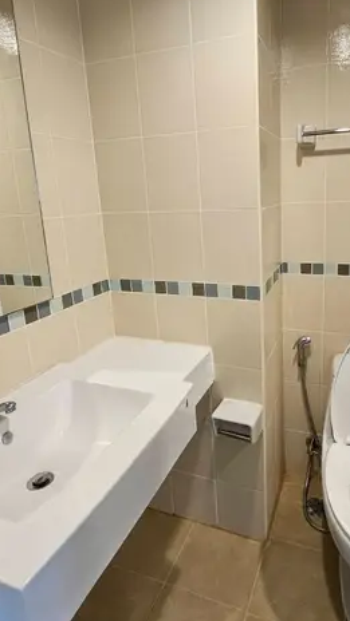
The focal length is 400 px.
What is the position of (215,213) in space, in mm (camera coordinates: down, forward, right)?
(-339, 1336, 142)

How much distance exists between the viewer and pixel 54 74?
1.29 m

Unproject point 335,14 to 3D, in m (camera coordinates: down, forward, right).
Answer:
(-1.11, 1.34, 0.60)

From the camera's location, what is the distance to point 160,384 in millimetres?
1236

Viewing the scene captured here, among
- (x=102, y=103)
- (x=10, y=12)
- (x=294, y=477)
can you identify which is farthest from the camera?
(x=294, y=477)

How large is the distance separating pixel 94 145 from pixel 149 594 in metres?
1.66

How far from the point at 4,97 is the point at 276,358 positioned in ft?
4.43

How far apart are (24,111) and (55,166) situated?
0.18 meters

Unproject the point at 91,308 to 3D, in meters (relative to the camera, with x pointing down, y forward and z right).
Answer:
(-0.01, 1.55, -0.31)

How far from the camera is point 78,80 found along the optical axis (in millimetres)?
1387

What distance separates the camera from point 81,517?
0.77 m

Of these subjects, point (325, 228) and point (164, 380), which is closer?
point (164, 380)

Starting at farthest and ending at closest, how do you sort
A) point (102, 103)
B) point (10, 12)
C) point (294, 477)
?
point (294, 477) > point (102, 103) > point (10, 12)

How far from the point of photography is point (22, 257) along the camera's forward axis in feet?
4.20

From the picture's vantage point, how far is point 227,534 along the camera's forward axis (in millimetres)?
1713

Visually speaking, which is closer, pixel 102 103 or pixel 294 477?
pixel 102 103

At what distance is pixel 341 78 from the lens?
139 cm

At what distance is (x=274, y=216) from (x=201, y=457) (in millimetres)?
1011

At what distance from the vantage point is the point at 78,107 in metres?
1.40

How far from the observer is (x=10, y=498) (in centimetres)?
103

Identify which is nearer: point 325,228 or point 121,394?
point 121,394

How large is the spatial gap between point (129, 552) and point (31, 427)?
88 centimetres

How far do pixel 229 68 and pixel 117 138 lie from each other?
47 centimetres
